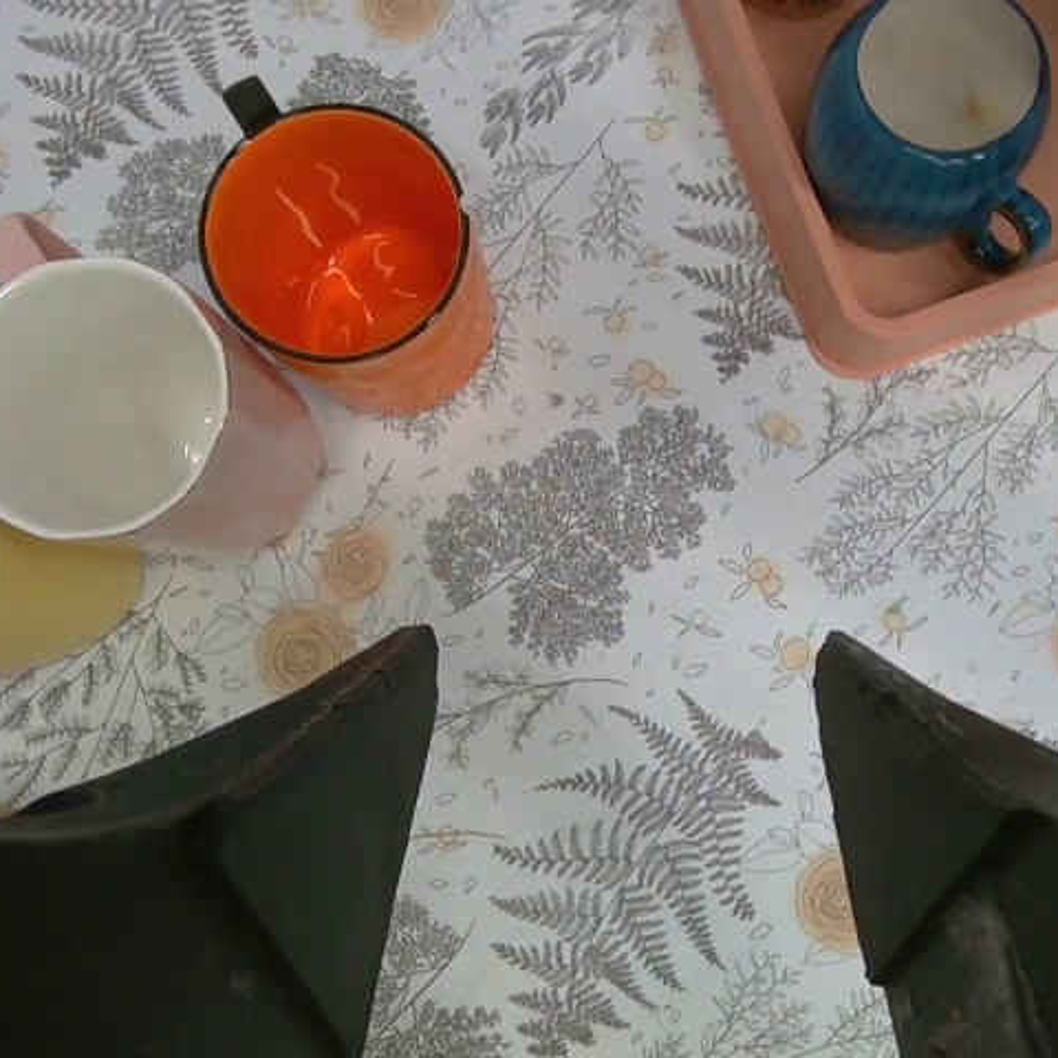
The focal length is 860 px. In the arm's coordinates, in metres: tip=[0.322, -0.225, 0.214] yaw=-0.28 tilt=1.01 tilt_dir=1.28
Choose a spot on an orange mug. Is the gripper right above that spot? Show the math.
Orange mug: at (342, 252)
Going straight down, the gripper lands at: (618, 656)
Error right in the image: about -0.114 m
Error up in the image: about 0.163 m
Image right, in the arm's axes = (cos(yaw), sin(yaw)) = (cos(-0.28), sin(-0.28)) = (0.961, -0.276)
Image up, in the arm's axes = (-sin(yaw), cos(yaw)) = (0.276, 0.961)
Move = error right * image right + error up * image up = -0.114 * (0.961, -0.276) + 0.163 * (0.276, 0.961) = (-0.065, 0.188) m
Target = tip + move = (0.322, -0.225) + (-0.065, 0.188) = (0.257, -0.037) m
Distance to move = sqrt((-0.065)^2 + 0.188^2) = 0.199 m
Lined up (within 0.02 m)? 0.199 >= 0.02, so no
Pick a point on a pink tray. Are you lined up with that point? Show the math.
Pink tray: at (876, 309)
Going straight down, the gripper lands at: (618, 656)
Error right in the image: about 0.102 m
Error up in the image: about 0.140 m
Image right, in the arm's axes = (cos(yaw), sin(yaw)) = (cos(-0.28), sin(-0.28)) = (0.961, -0.276)
Image up, in the arm's axes = (-sin(yaw), cos(yaw)) = (0.276, 0.961)
Move = error right * image right + error up * image up = 0.102 * (0.961, -0.276) + 0.140 * (0.276, 0.961) = (0.137, 0.106) m
Target = tip + move = (0.322, -0.225) + (0.137, 0.106) = (0.459, -0.119) m
Distance to move = sqrt(0.137^2 + 0.106^2) = 0.173 m
Lined up (within 0.02 m)? 0.173 >= 0.02, so no
